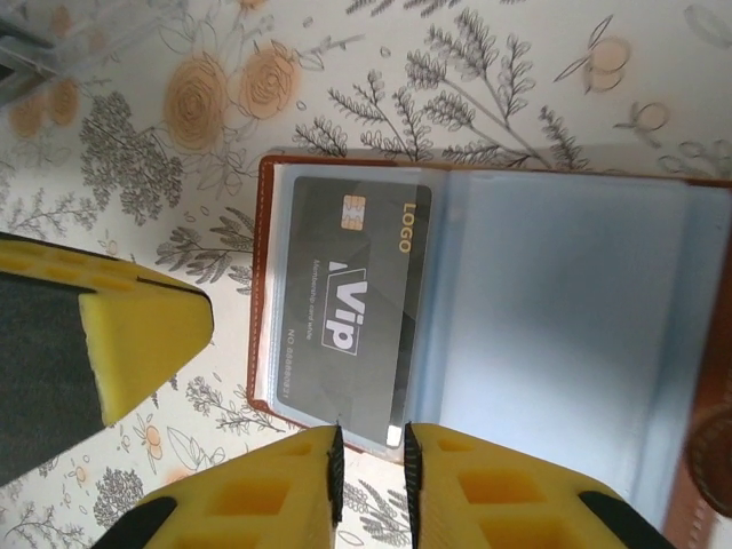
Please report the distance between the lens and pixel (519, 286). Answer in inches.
Its depth is about 5.0in.
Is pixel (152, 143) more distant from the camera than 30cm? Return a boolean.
False
